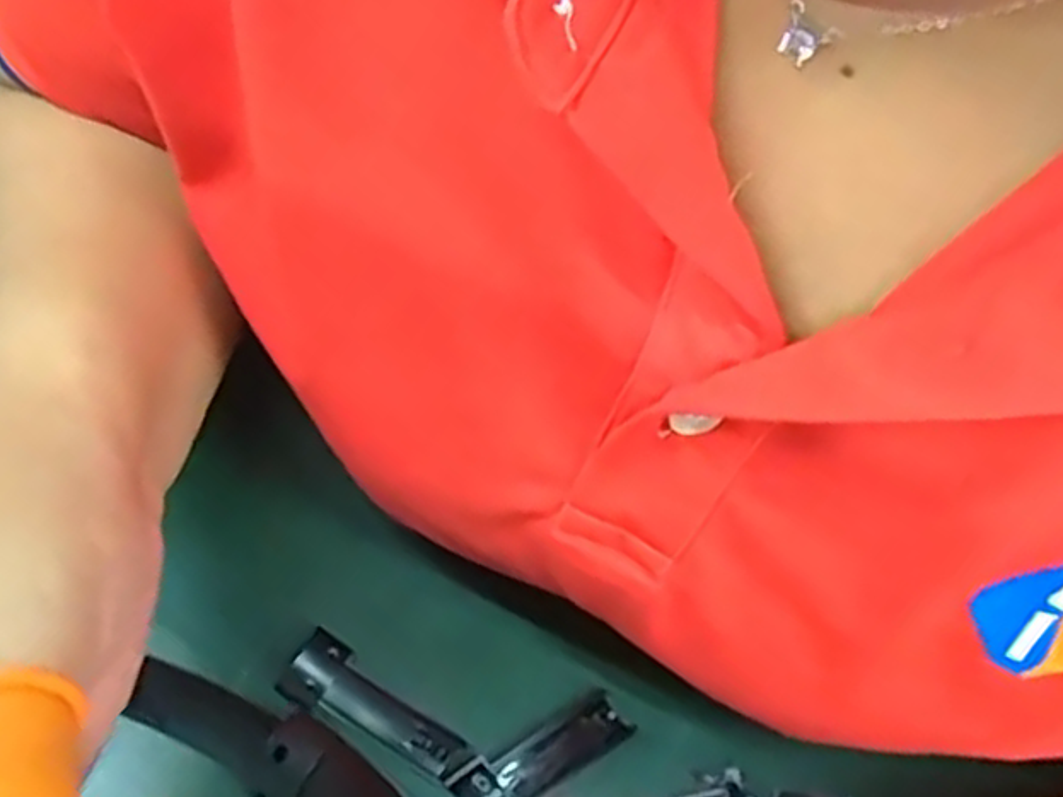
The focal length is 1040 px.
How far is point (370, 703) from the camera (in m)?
0.332
